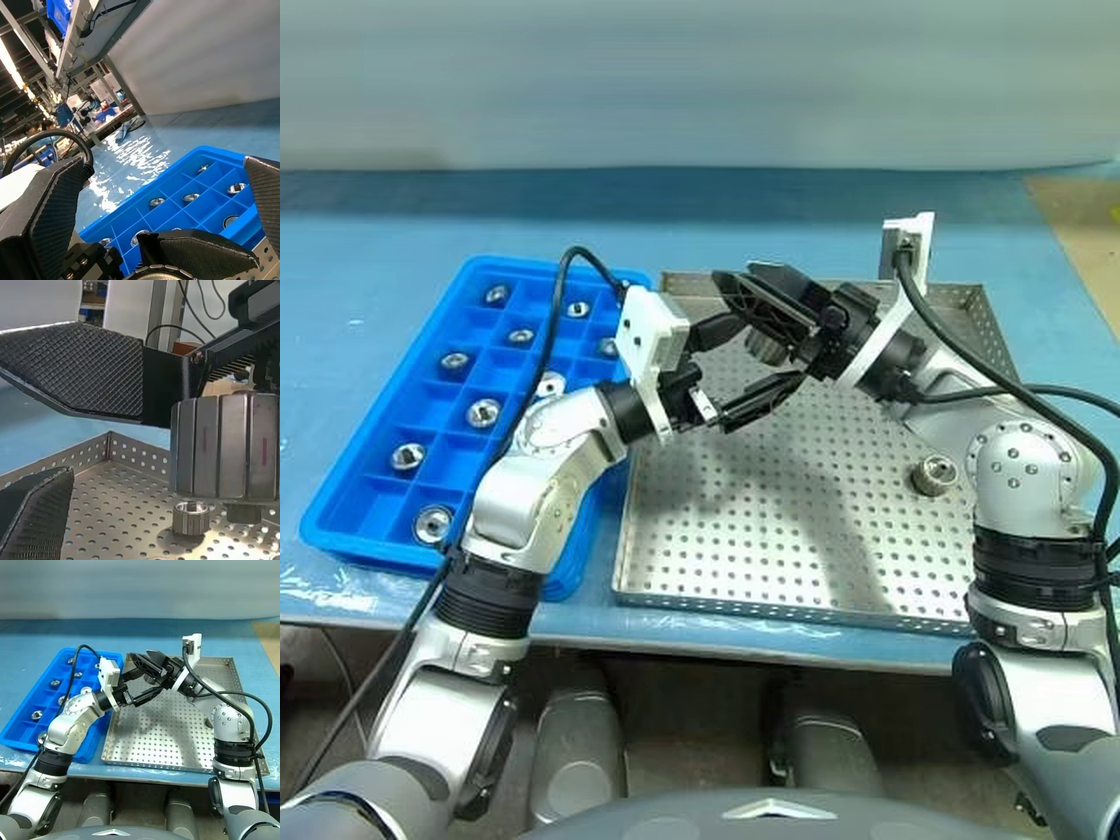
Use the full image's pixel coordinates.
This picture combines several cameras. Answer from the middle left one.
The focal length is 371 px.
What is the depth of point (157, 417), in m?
0.118
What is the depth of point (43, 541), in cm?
8.0
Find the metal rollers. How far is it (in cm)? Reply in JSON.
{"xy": [188, 519], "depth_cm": 33.1}
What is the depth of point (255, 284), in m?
0.114
